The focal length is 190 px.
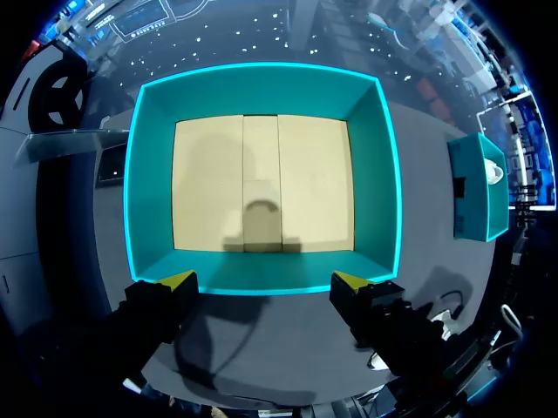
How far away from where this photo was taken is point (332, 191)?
335 mm

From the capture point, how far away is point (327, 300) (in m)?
0.34

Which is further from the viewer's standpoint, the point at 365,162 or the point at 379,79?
the point at 379,79

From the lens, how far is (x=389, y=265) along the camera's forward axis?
0.712 feet

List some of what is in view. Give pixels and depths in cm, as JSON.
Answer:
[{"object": "box wall", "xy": [262, 87], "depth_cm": 24.2}]

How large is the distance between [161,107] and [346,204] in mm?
394

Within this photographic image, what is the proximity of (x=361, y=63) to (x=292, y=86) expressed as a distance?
30.2 cm

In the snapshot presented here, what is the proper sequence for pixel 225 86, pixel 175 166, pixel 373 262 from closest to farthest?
1. pixel 225 86
2. pixel 373 262
3. pixel 175 166

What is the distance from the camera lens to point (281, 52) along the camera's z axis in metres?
0.33

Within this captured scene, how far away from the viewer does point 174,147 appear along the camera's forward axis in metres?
0.32

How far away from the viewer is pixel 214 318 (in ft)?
1.10

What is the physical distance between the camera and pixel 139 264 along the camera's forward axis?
0.21 meters

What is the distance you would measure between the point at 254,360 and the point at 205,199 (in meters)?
0.40

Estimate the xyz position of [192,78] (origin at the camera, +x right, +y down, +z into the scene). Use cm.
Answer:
(-11.7, -18.9, 20.1)

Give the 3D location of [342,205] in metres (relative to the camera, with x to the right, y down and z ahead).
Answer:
(0.133, -0.007, 0.337)

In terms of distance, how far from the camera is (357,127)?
29.5 centimetres

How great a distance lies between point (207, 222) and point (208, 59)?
392 millimetres

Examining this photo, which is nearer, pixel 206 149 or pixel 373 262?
pixel 373 262
